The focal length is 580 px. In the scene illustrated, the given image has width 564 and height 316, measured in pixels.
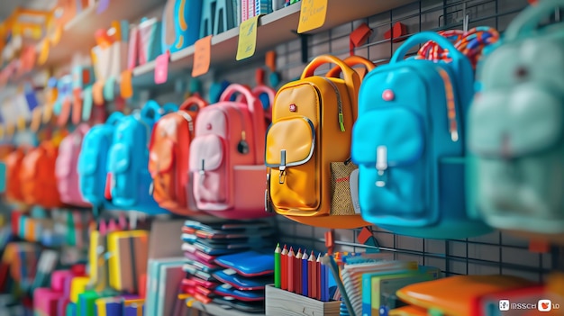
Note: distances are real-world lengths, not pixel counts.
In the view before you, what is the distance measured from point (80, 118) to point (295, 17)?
2457 millimetres

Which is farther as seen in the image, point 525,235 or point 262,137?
point 262,137

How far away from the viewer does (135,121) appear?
2.31 metres

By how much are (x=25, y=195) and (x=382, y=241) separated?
8.61 ft

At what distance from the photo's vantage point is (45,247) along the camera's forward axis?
4.29 m

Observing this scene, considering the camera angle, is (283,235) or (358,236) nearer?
(358,236)

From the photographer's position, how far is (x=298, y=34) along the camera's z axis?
193 centimetres

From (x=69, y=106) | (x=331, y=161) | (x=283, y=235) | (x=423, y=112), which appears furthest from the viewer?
(x=69, y=106)

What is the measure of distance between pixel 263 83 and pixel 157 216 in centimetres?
105

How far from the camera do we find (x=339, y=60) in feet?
4.87

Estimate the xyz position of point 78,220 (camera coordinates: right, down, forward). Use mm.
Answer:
(-1264, 387, 3582)

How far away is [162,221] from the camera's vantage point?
7.77 ft

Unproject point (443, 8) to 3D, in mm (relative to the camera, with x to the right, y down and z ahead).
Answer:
(414, -383, 1476)

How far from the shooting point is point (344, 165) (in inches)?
56.3

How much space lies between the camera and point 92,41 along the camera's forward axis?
3.48m

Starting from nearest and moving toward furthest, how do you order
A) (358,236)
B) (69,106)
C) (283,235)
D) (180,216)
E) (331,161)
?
(331,161) < (358,236) < (283,235) < (180,216) < (69,106)

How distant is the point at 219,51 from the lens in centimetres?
204

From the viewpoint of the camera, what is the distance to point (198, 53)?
1949mm

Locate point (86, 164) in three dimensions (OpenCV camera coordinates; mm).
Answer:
(-893, 29, 2637)

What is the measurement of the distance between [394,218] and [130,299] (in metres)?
1.54

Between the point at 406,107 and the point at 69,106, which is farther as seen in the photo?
the point at 69,106

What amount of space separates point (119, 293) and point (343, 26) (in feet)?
4.99

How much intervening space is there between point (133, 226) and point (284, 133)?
144 cm
